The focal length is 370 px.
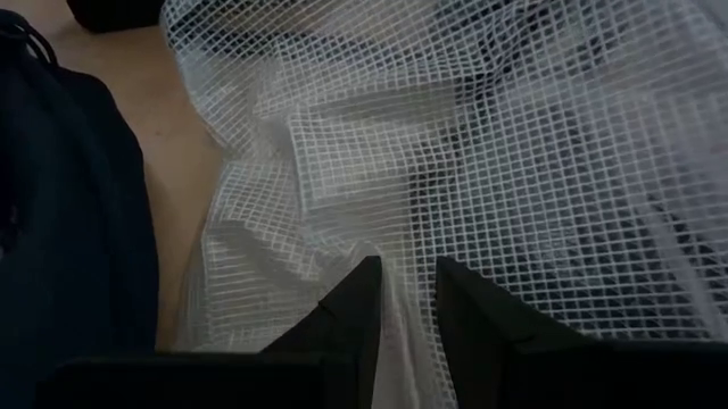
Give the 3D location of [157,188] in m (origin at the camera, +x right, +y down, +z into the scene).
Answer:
(-0.102, -0.010, 0.179)

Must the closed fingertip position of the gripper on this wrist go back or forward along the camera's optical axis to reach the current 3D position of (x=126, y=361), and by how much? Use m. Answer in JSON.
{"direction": "back", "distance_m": 0.076}

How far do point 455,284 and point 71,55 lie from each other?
12.19 inches

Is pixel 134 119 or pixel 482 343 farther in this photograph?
pixel 134 119

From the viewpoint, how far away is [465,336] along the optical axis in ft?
0.245

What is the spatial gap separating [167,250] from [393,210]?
99mm

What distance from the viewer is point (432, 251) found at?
5.20 inches

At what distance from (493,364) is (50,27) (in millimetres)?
376

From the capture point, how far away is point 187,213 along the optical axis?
17.0 centimetres

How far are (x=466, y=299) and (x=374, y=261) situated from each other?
0.030 meters

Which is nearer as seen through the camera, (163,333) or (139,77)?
(163,333)

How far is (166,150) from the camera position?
0.195m

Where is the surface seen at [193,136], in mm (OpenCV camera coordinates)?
(-95, -39, 203)

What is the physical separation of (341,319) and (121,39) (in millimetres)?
309

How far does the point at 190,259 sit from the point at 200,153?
66mm

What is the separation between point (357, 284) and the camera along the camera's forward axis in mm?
81

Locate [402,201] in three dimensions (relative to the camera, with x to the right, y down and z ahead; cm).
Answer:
(1.3, -0.2, 13.8)

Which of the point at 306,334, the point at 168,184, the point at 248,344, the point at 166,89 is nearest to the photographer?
the point at 306,334

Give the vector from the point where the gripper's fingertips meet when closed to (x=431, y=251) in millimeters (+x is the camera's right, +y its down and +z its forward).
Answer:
(13, -3, 23)

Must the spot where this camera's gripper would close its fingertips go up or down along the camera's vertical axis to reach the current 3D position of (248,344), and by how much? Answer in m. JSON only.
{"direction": "down", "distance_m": 0.029}

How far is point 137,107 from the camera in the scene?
0.716 feet

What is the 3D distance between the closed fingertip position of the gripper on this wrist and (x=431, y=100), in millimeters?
72

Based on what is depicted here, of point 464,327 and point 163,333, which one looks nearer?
point 464,327

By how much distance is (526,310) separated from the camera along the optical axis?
0.069 meters

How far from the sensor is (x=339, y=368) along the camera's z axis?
3.4 centimetres

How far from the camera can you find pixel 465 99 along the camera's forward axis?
0.143m

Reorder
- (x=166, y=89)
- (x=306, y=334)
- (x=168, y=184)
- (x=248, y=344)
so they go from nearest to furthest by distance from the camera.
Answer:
(x=306, y=334), (x=248, y=344), (x=168, y=184), (x=166, y=89)
